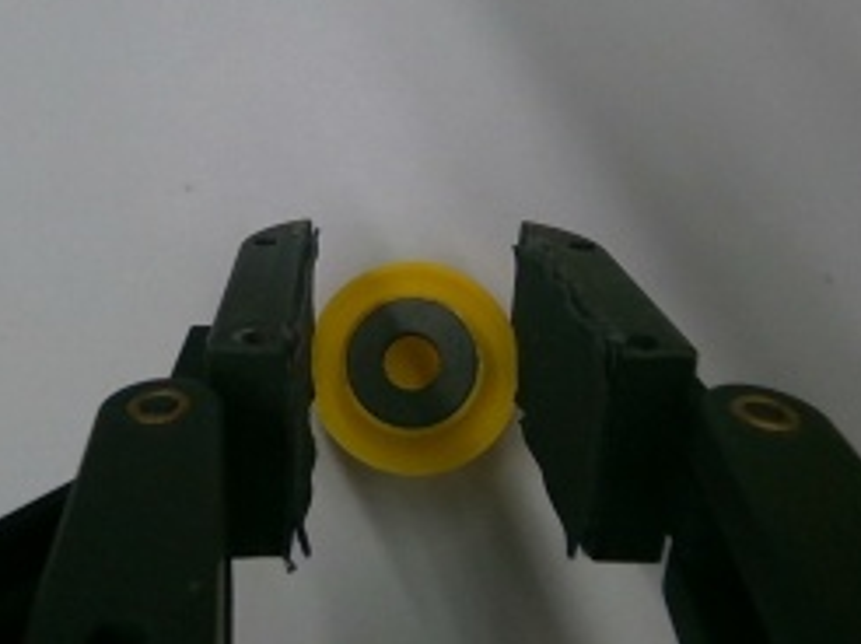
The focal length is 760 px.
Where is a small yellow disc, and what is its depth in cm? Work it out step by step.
Position in the image: (428, 449)
Opposite edges: (414, 264), (414, 474)
Apparent size = 474 - 264 = 210 px
Actual size: about 2.4 cm
Distance from the camera = focal length * actual size / apparent size = 760 * 2.4 / 210 = 8.7 cm
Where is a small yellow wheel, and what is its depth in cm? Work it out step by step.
Position in the image: (414, 337)
Opposite edges: (414, 264), (414, 474)
Apparent size = 474 - 264 = 210 px
Actual size: about 2.4 cm
Distance from the camera = focal length * actual size / apparent size = 760 * 2.4 / 210 = 8.7 cm
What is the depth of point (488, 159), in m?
0.131
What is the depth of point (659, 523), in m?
0.071
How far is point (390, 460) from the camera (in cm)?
8.6
